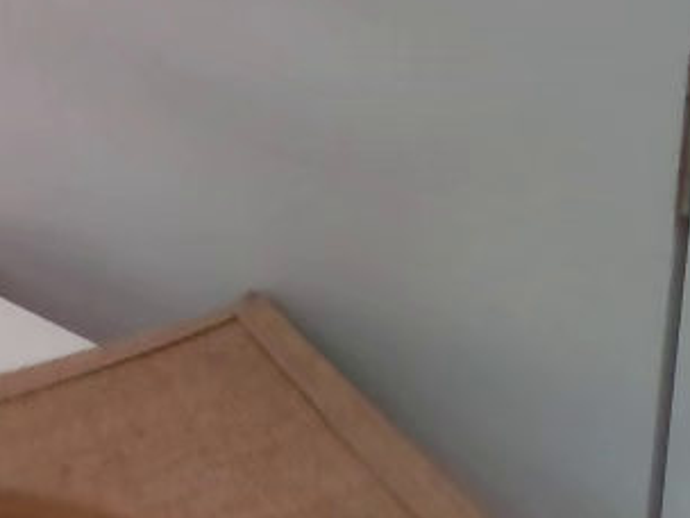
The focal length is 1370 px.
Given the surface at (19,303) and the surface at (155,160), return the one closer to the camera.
The surface at (155,160), by the look of it.
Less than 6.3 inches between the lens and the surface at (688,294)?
nope
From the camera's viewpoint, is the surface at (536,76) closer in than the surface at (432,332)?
yep
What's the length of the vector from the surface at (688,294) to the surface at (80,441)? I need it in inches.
7.8 inches or so.
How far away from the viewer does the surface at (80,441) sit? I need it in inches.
The surface at (80,441) sits about 17.5 inches away.
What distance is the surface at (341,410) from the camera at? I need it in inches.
17.6 inches or so.
